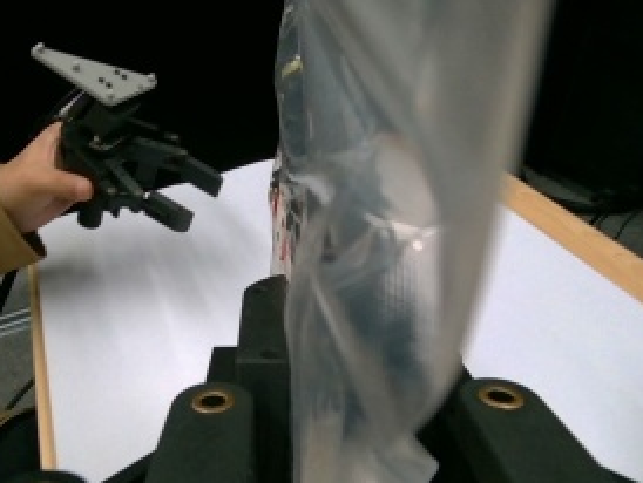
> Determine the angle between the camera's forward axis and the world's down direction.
51 deg.
